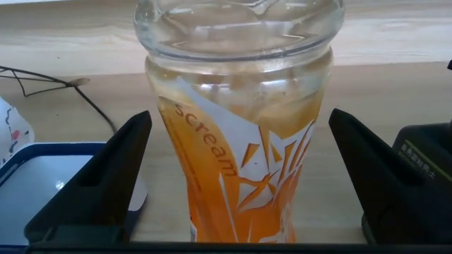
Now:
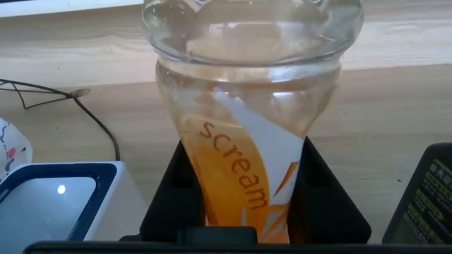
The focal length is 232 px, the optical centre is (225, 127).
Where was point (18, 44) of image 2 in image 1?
[19, 31]
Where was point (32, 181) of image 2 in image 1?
[38, 158]
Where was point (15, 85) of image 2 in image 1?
[15, 73]
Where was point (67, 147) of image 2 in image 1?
[67, 132]
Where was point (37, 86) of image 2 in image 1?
[37, 74]
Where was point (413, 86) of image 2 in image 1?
[403, 82]
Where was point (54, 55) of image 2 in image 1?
[54, 44]
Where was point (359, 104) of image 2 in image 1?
[350, 98]
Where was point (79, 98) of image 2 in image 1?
[79, 87]
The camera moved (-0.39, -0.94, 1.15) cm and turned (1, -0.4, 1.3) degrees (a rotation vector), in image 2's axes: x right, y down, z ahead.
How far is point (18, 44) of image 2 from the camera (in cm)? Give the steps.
In image 1: (19, 31)
Lens distortion: small
Corrected for the turn = (19, 31) rotated by (-1, 0.4, -1.3) degrees = (21, 41)
Shift in x = 21 - 18 = 3 px, too small to triangulate
Depth: about 45.8 cm
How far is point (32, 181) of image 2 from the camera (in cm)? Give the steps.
In image 1: (38, 158)
Lens distortion: small
Corrected for the turn = (38, 158) rotated by (-1, 0.4, -1.3) degrees = (41, 166)
Shift in y = 166 - 181 = -15 px
Pixels from centre = 166 - 127 = 39 px
Depth = (focal length * move down - pixels from centre * move ahead) / shift = (232 * (-0.94) - 39 * 1.15) / (-15) = (-218.08 - 44.85) / (-15) = -262.93 / (-15) = 17.5 cm
